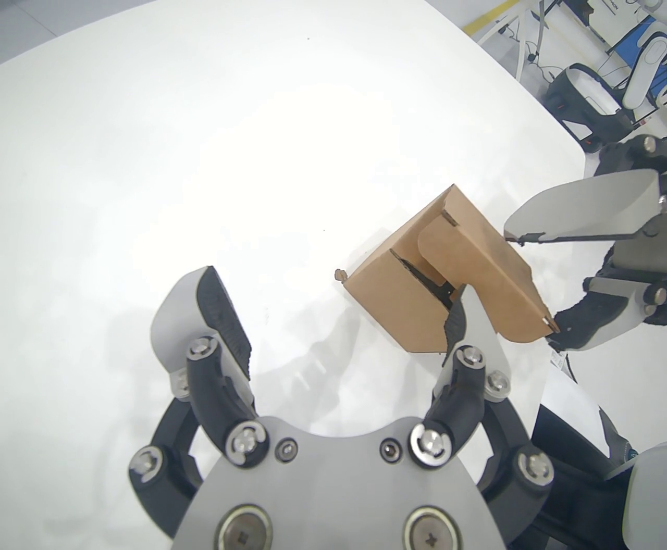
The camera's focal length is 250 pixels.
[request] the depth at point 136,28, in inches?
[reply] 8.5 in
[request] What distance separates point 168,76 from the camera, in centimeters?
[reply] 21.4 cm
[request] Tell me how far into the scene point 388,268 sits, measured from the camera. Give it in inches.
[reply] 6.2 in
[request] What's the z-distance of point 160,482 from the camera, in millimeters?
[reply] 59 mm
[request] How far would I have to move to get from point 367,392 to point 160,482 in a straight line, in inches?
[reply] 6.0 in
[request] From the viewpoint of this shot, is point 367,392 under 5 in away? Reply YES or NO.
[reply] NO
